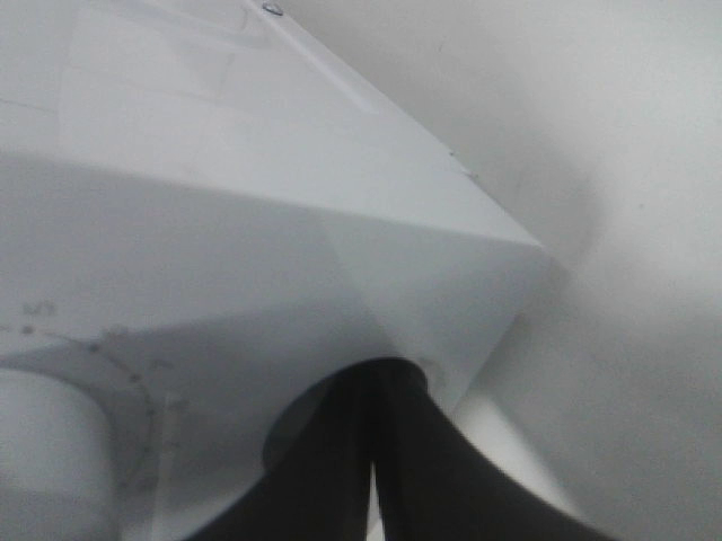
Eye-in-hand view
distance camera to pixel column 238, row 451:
97 millimeters
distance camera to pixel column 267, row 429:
98 millimeters
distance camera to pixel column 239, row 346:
83 millimeters
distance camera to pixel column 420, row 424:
86 millimeters
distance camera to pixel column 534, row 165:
140 millimeters
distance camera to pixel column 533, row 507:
65 millimeters
